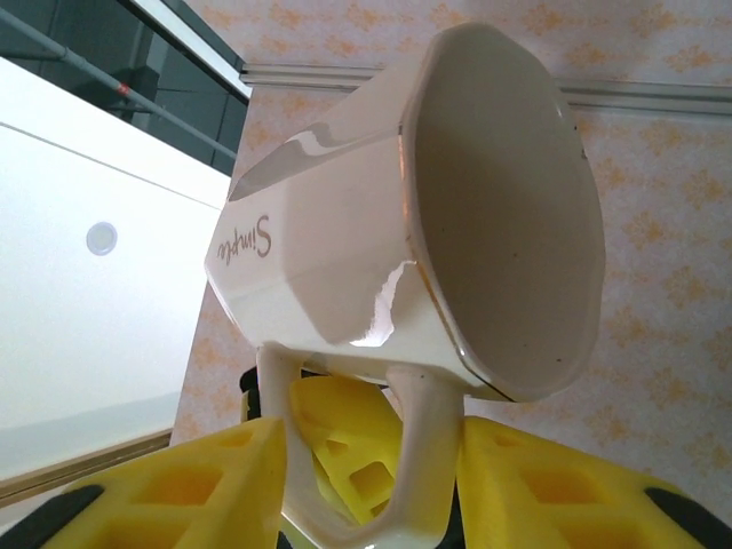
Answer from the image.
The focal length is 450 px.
> Retreating from the mug at (413, 246): gripper down or up in the image?
down
> Take the mug at (413, 246) as the reference point: in the frame, is the handle at (413, 520) up or down from it?
down
